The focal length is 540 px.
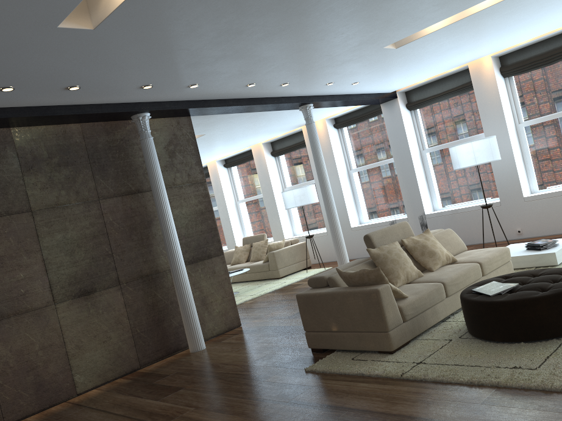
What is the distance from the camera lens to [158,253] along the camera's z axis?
21.7 ft

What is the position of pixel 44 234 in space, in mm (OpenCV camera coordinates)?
(-2495, 254, 5720)

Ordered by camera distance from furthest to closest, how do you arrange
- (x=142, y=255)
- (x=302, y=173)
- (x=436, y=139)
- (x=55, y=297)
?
(x=302, y=173)
(x=436, y=139)
(x=142, y=255)
(x=55, y=297)

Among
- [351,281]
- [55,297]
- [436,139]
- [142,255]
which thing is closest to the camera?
[351,281]

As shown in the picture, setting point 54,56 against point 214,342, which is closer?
point 54,56

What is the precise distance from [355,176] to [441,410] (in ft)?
27.5

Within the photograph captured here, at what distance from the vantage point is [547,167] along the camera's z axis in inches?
341

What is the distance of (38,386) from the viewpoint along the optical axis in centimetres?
545

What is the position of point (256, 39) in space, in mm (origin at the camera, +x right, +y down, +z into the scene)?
(-228, -1581, 5014)

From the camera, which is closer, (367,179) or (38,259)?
(38,259)

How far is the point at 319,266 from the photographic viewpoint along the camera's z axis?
11549 mm

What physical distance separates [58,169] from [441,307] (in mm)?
4259

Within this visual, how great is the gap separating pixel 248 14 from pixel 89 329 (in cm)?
373

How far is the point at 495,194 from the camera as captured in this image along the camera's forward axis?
30.6ft

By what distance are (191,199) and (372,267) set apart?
2.73 meters

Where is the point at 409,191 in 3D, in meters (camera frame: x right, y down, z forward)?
(2.41, -0.36, 10.14)

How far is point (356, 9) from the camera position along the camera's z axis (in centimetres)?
483

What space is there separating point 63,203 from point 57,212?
0.12 m

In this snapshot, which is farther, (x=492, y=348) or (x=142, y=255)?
(x=142, y=255)

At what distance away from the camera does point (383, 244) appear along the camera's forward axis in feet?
18.9

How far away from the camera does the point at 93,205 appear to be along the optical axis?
6.14 meters

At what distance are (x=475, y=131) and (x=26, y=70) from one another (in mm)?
7417

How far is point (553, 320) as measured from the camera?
3.92 m
